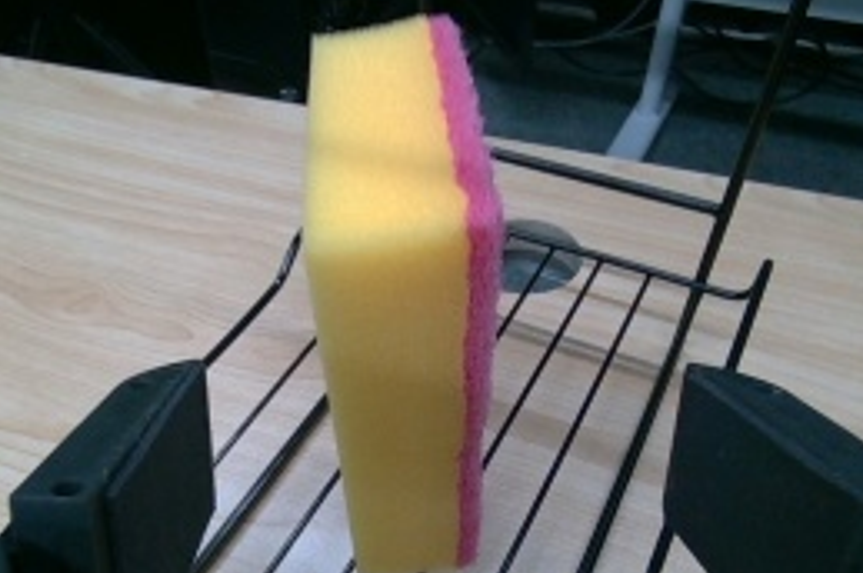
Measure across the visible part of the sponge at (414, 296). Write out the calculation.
Actual span ~ 2.9 cm
Edge pixels: (311, 296), (498, 296)
Span in the image = 498 - 311 = 187 px
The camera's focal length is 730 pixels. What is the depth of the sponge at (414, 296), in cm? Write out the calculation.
Depth = focal length * actual span / span in the image = 730 * 2.9 / 187 = 11.3 cm
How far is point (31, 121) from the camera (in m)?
0.428
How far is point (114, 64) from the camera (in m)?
1.479
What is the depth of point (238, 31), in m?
1.441
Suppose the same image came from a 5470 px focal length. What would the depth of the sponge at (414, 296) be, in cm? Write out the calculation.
Depth = focal length * actual span / span in the image = 5470 * 2.9 / 187 = 84.8 cm
